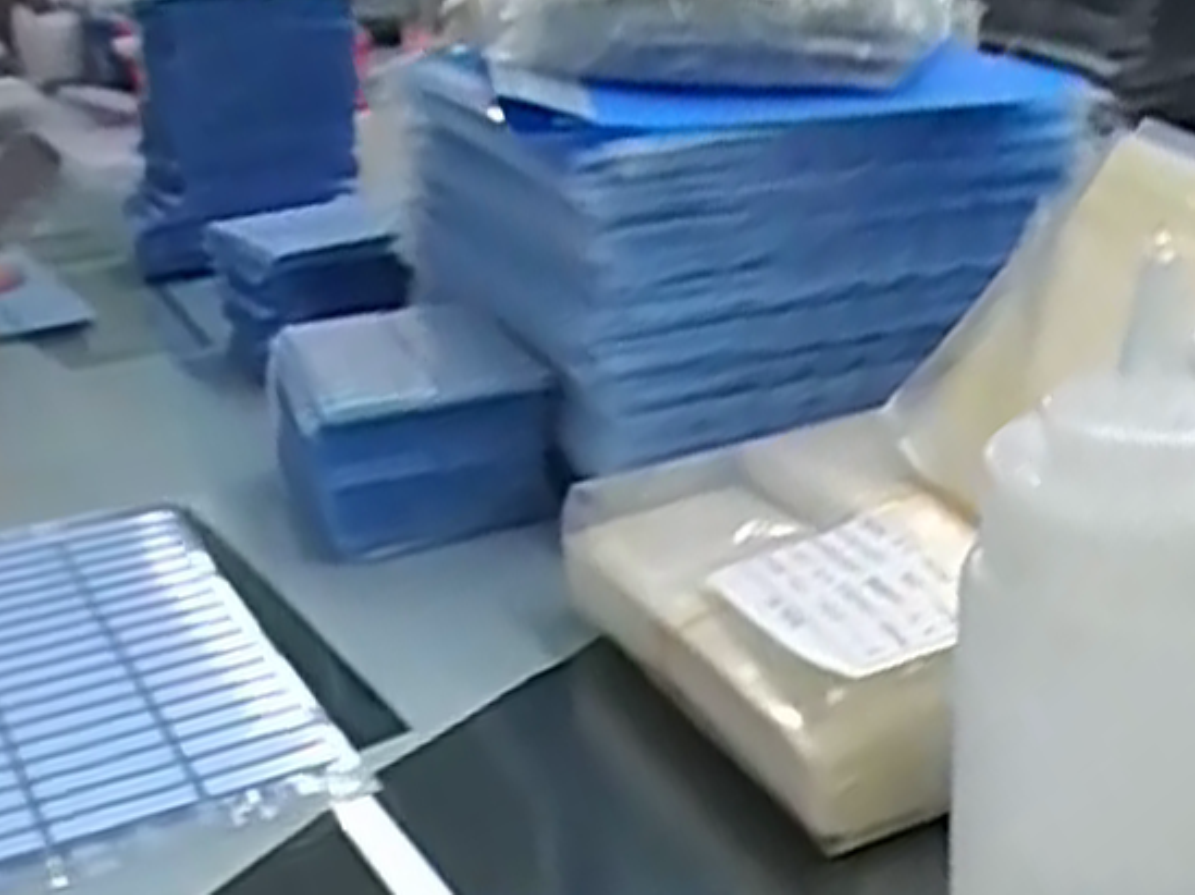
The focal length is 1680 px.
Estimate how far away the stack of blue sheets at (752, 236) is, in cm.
82.5
